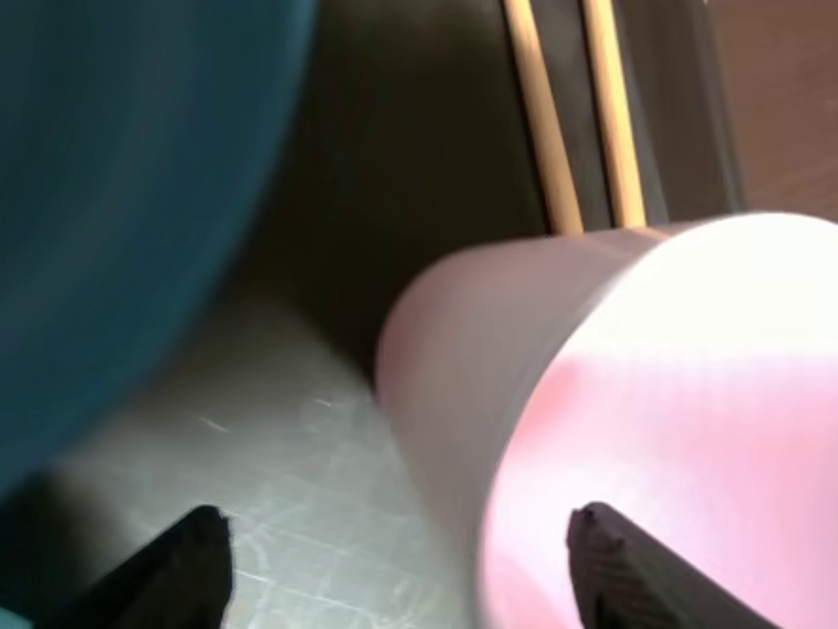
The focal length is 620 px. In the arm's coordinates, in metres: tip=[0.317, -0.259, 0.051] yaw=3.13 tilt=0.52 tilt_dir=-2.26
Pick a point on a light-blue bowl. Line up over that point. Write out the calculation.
Light-blue bowl: pixel (40, 119)
Spot straight below the gripper: (311, 446)
Gap right in the image: about -0.057 m
Gap up in the image: about 0.071 m
Image right, in the arm's axes = (cos(yaw), sin(yaw)) = (cos(3.13), sin(3.13)) = (-1.000, 0.012)
Image up, in the arm's axes = (-sin(yaw), cos(yaw)) = (-0.012, -1.000)
Move = gap right * image right + gap up * image up = -0.057 * (-1.000, 0.012) + 0.071 * (-0.012, -1.000) = (0.056, -0.072) m
Goal = tip + move = (0.317, -0.259) + (0.056, -0.072) = (0.373, -0.331) m
Distance to move = sqrt(0.056^2 + (-0.072)^2) = 0.091 m
Lined up before the move (within 0.02 m)? 0.091 >= 0.02, so no
